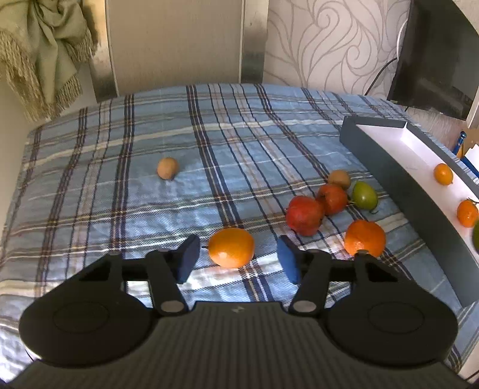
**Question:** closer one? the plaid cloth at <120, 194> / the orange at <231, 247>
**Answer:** orange

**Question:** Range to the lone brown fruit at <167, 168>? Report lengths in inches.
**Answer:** 8.9

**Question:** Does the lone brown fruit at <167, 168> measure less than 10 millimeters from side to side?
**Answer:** no

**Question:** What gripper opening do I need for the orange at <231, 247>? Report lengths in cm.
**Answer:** 3.5

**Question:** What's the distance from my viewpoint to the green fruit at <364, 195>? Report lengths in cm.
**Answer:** 20.3

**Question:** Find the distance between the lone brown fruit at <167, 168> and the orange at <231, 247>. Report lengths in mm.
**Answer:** 118

